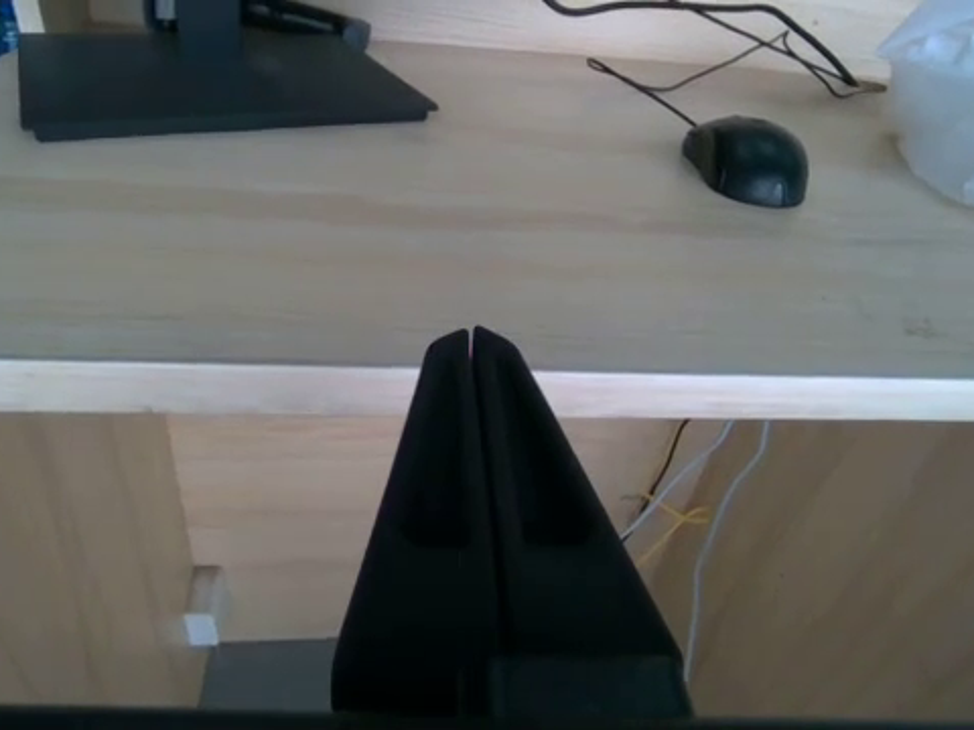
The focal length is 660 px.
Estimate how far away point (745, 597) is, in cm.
86.7
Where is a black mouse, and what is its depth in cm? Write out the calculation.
Pixel: (741, 151)
Endpoints: (682, 147), (808, 172)
Size in the image = √((808 − 682)² + (172 − 147)²) = 128 px
Real size ≈ 6.9 cm
Distance from the camera = focal length × real size / size in the image = 660 × 6.9 / 128 = 35.6 cm
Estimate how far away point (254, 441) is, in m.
0.809
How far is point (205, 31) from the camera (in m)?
0.445
